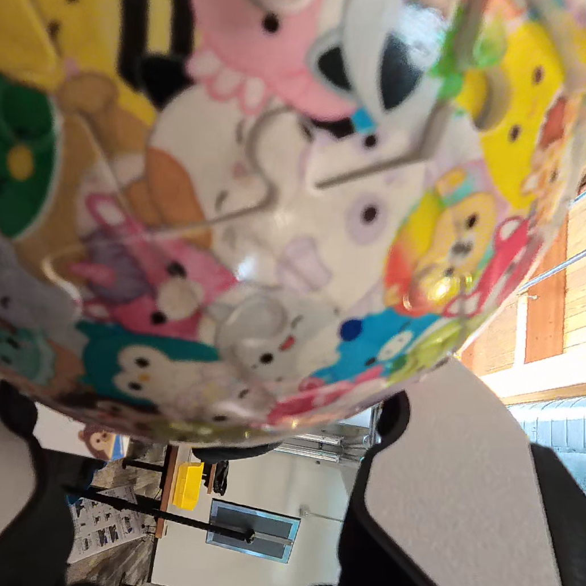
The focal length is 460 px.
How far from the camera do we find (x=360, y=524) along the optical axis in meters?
0.07

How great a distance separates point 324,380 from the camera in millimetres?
65

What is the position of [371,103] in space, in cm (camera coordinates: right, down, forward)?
(0.7, -1.7, 4.8)

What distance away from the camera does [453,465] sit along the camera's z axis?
8.2 cm

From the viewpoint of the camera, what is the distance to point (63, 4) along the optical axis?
0.128 feet

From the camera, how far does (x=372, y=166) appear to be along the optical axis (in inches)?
1.97

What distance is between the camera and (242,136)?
0.04 meters

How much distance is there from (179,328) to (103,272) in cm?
1.1

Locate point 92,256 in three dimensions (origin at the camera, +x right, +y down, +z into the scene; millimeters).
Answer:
(-22, -4, 47)

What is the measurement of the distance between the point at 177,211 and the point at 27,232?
0.02 m

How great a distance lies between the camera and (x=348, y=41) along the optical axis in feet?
0.15

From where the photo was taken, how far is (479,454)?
3.35 inches

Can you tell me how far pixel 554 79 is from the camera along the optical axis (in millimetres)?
59

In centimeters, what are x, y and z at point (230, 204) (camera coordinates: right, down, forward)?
(-0.7, -0.9, 4.6)

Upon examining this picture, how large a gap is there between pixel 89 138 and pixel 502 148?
0.144ft
